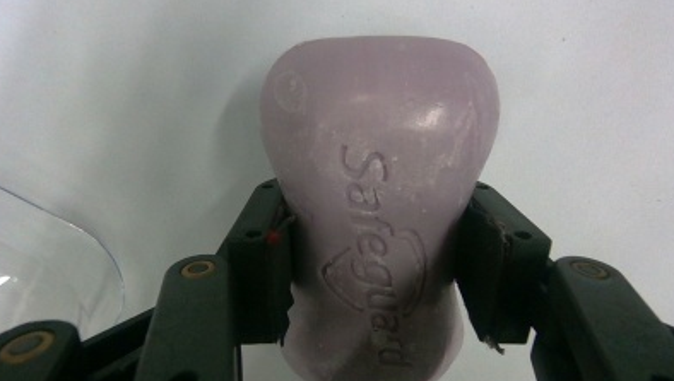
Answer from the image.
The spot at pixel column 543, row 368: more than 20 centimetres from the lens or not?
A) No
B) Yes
A
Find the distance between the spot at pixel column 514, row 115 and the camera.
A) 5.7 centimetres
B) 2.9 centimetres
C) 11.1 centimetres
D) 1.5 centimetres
C
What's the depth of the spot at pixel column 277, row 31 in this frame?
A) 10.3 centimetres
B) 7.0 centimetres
A
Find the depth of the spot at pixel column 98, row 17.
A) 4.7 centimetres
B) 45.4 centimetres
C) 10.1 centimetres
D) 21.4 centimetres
C
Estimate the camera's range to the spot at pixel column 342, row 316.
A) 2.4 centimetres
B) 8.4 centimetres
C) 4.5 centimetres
B
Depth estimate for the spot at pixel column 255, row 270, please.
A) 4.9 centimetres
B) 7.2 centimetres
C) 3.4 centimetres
B
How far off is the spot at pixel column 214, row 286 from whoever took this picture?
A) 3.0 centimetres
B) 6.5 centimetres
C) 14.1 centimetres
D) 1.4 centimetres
B
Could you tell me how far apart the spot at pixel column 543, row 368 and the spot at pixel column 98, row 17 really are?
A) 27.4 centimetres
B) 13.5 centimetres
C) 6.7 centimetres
B
